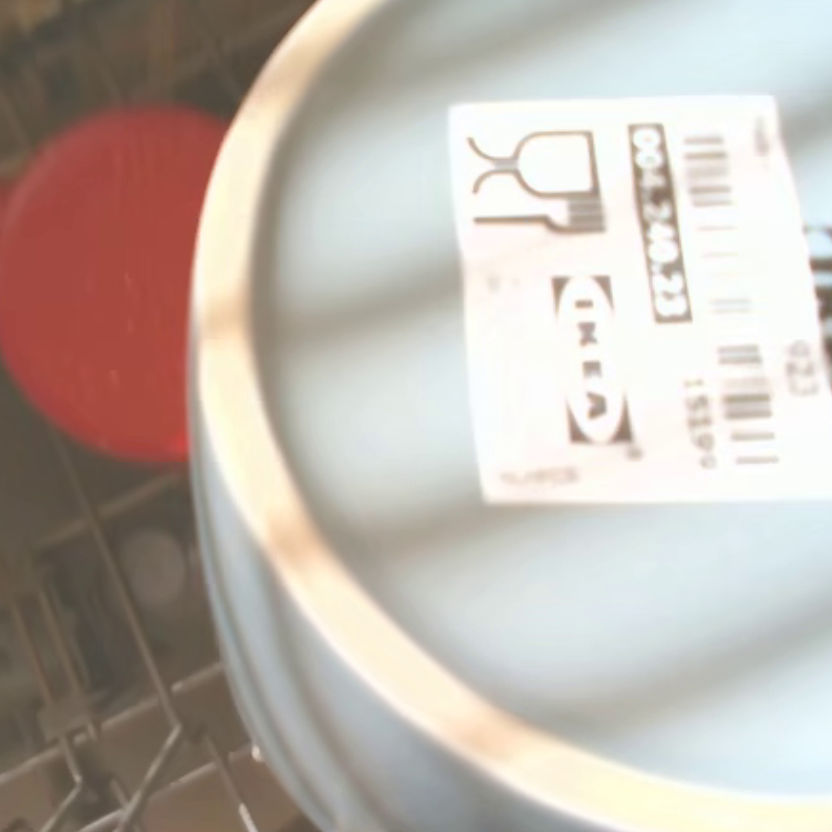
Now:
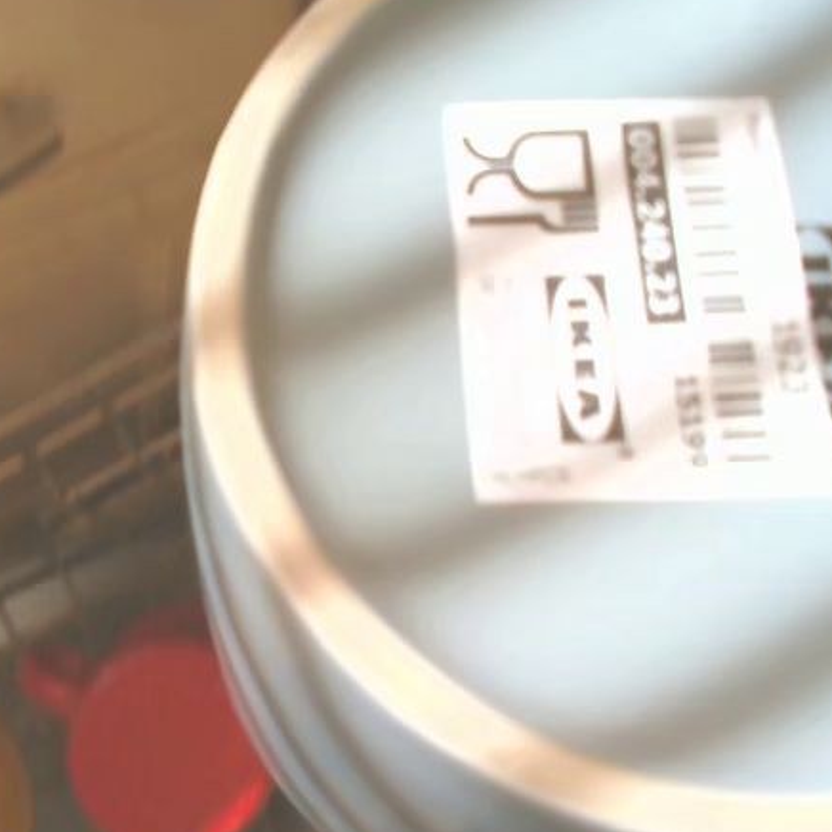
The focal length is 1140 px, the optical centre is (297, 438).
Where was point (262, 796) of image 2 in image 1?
hidden
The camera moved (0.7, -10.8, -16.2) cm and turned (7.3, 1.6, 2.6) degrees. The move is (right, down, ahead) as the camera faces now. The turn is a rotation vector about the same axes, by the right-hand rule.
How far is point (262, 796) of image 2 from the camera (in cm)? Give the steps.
Same point in image 1: hidden, so can't triangulate
Depth by eye ≈ 42.2 cm
